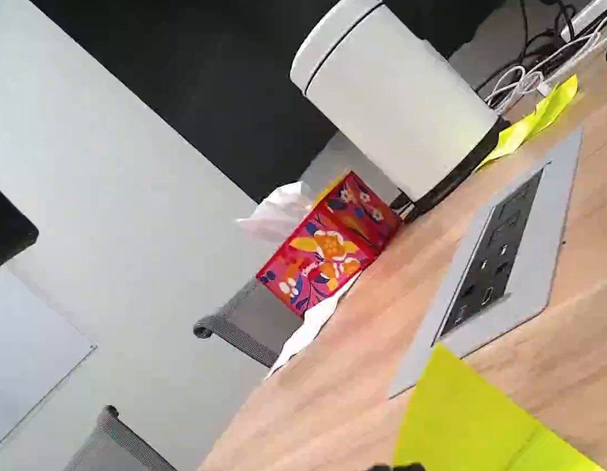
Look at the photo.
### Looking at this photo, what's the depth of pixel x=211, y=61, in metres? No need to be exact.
1.31

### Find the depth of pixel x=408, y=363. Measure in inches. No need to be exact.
13

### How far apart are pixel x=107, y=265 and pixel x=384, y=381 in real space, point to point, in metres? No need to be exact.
2.41

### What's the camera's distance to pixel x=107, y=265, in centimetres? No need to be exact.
255

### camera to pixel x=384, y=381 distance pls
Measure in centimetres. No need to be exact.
34

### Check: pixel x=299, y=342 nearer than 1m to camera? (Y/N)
Y

